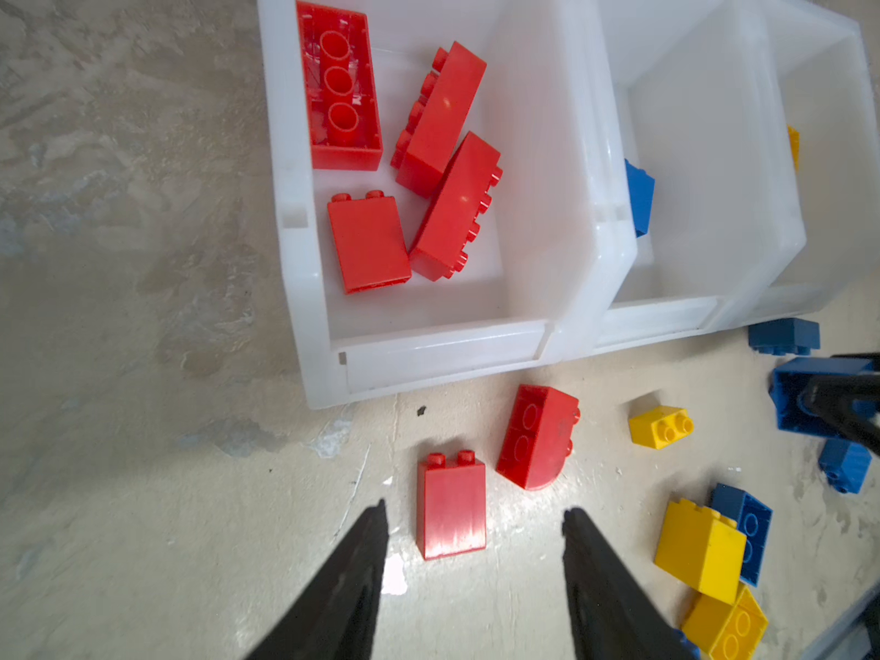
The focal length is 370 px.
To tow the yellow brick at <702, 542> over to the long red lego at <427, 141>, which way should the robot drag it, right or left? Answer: left
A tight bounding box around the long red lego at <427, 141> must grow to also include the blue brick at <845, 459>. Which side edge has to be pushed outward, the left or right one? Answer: right
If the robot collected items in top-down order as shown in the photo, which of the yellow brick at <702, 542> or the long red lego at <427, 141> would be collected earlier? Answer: the long red lego
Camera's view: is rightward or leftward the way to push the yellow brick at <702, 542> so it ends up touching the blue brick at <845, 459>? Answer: rightward
